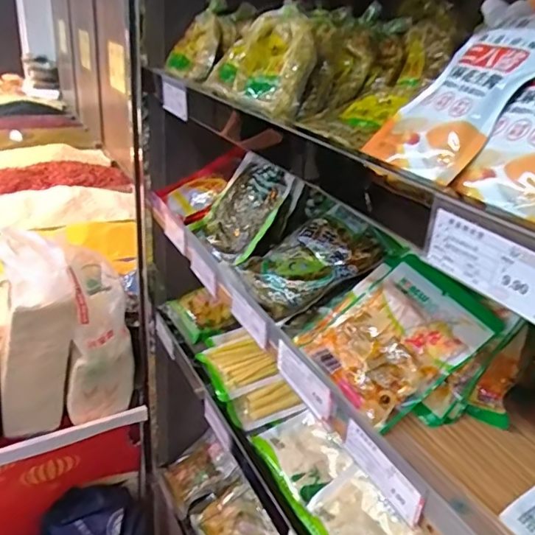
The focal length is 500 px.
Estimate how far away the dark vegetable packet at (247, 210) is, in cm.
77.6
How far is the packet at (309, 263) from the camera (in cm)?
64.8
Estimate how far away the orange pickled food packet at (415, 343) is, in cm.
51.7
